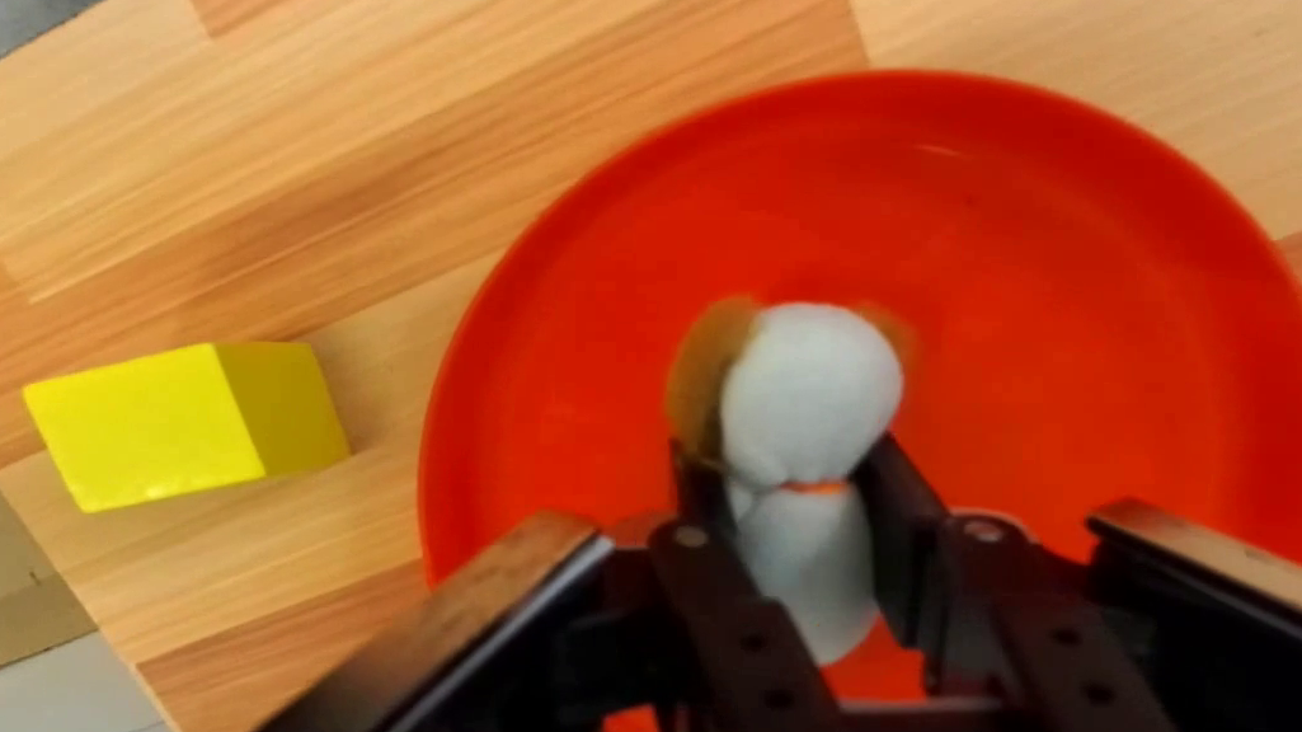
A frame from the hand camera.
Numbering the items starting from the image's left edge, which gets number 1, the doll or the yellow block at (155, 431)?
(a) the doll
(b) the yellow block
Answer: (b) the yellow block
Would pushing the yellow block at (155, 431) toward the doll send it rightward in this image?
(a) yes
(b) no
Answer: (a) yes
